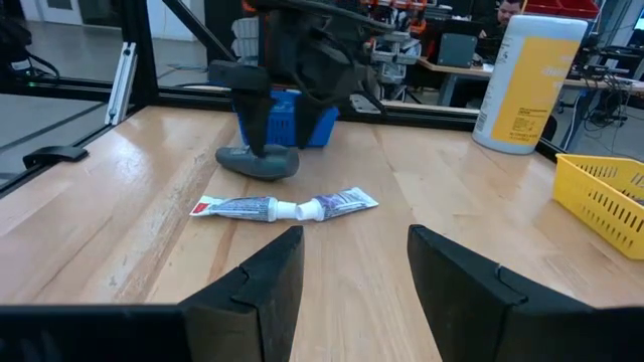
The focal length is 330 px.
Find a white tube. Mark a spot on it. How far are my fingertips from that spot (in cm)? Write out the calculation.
Where the fingertips would meet: at (354, 239), depth ≈ 10.9 cm
White tube: at (258, 209), depth ≈ 32.3 cm
Ahead = object depth - fingertip depth = 32.3 - 10.9 = 21.4 cm
Right of the fingertips ≈ -7.4 cm
Down from the fingertips ≈ 0.8 cm
Total distance = sqrt(ahead^2 + right^2 + down^2) = sqrt(21.4^2 + (-7.4)^2 + 0.8^2) = 22.7 cm
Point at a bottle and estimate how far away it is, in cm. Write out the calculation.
Pixel: (541, 39)
Opposite edges: (494, 67), (558, 93)
Span in the image = sqrt((558 - 494)^2 + (93 - 67)^2) = 69 px
Real span ≈ 10.7 cm
Depth = focal length * real span / span in the image = 330 * 10.7 / 69 = 51.2 cm
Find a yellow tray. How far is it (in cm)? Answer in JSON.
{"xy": [598, 181], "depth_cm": 36.4}
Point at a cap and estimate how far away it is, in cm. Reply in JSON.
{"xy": [285, 210], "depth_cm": 33.0}
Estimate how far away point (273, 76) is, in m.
0.33
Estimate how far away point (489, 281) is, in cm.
6.7
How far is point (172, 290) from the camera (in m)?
0.24
